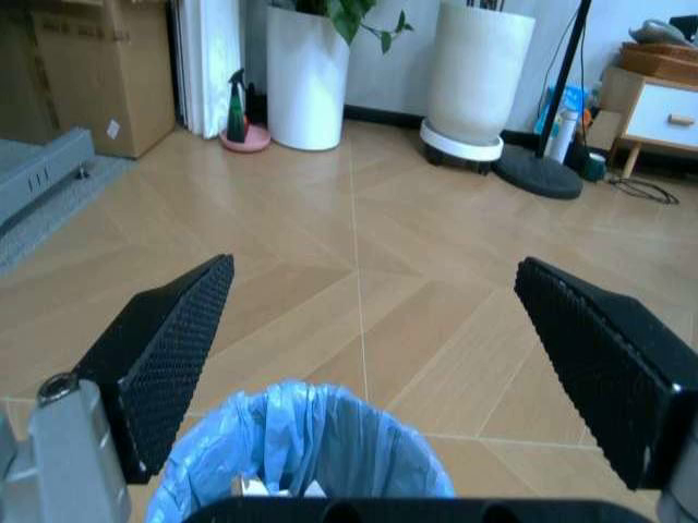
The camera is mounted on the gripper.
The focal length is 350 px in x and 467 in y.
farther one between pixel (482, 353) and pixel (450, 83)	pixel (450, 83)
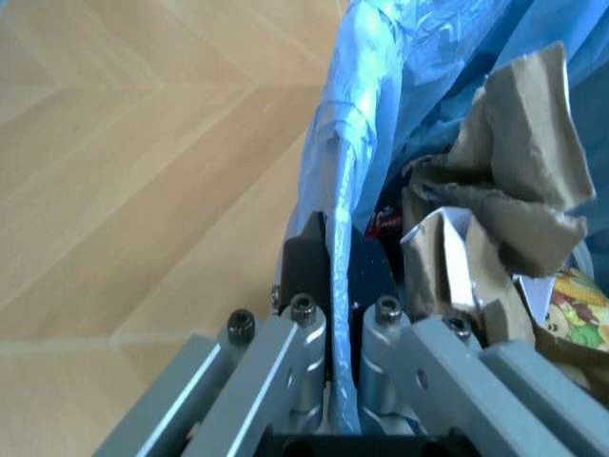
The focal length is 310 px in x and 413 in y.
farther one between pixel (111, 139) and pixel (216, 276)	pixel (111, 139)
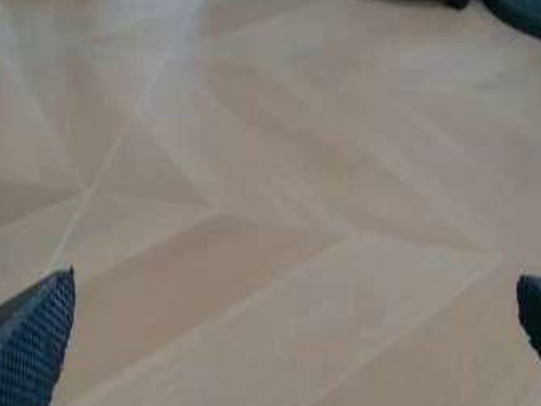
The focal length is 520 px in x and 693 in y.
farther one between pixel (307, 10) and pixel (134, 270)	pixel (307, 10)
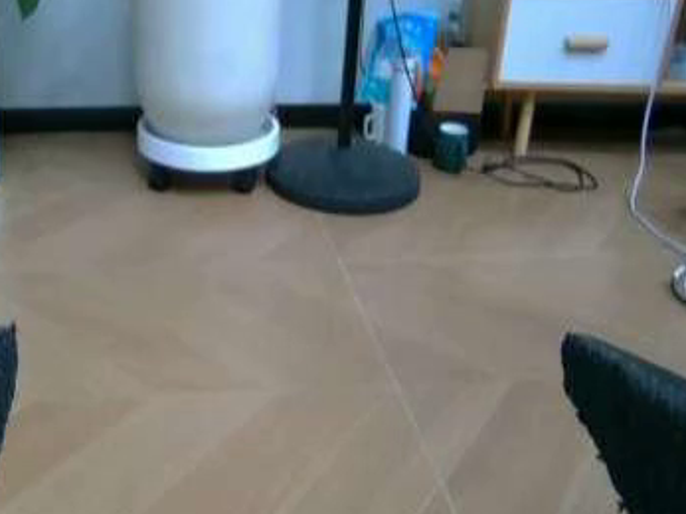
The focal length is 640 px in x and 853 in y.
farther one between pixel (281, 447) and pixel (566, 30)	pixel (566, 30)
